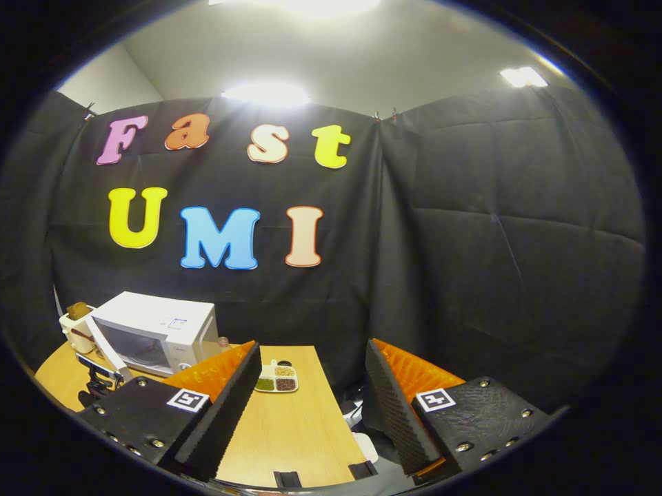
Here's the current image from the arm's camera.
The distance from the camera to the small divided dish at pixel (278, 379) is 59.2 cm.
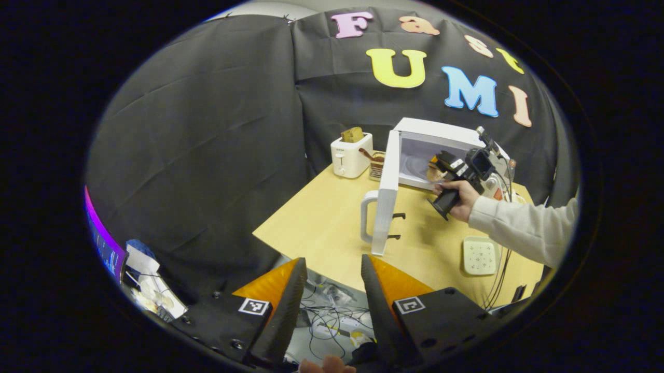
The distance from the camera to the small basket at pixel (377, 165) is 70.4 cm.
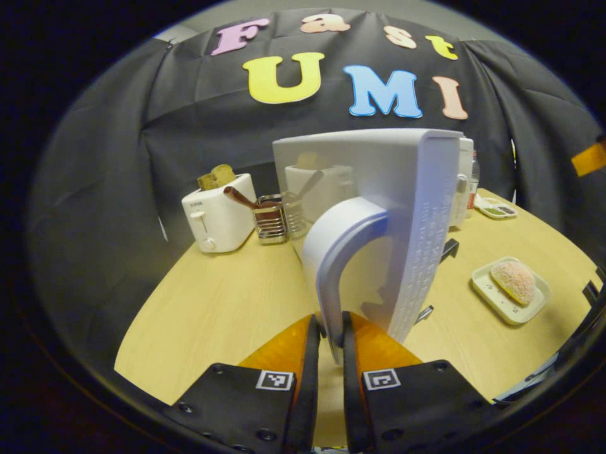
The distance from the camera to the point at (255, 262) is 45.3 cm.
